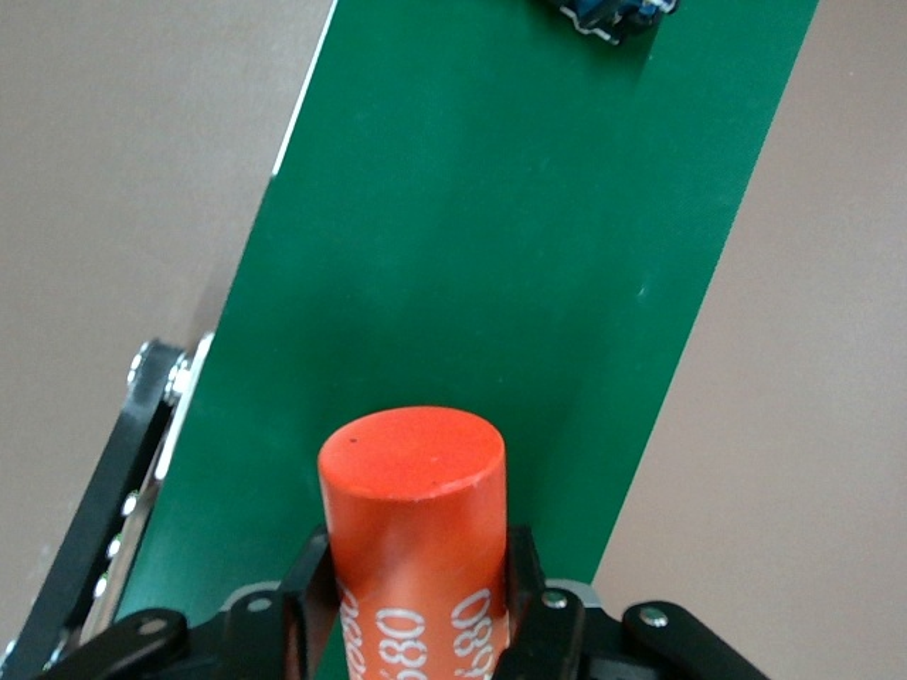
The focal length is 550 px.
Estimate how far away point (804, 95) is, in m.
0.269
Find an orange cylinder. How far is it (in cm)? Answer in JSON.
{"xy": [411, 496], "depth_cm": 11.3}
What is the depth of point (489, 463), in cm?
12.3
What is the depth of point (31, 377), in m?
0.220
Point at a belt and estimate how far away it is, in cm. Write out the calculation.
Location: (539, 284)
Opposite edges: (254, 227), (669, 382)
Size in pixels = sqrt((669 - 254)^2 + (382 - 227)^2) = 443 px
Actual size ≈ 14.4 cm
Depth = focal length * actual size / size in pixels = 550 * 14.4 / 443 = 17.9 cm
